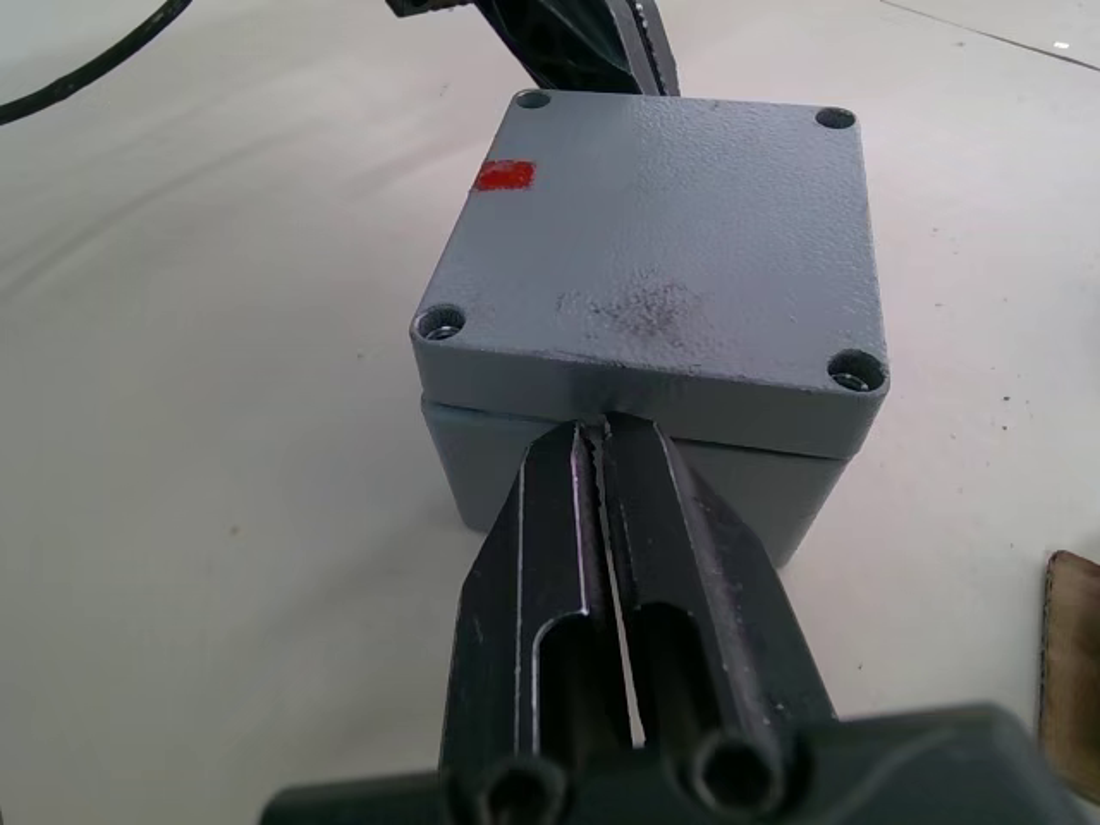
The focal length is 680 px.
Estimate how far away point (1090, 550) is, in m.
0.144
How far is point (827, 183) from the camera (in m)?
0.120
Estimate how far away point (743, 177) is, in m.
0.121
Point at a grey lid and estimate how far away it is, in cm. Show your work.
Pixel: (664, 258)
Edges: (452, 233), (878, 291)
Span in pixels = sqrt((878 - 452)^2 + (291 - 233)^2) = 430 px
Actual span: about 6.7 cm
Depth = focal length * actual span / span in pixels = 680 * 6.7 / 430 = 10.6 cm
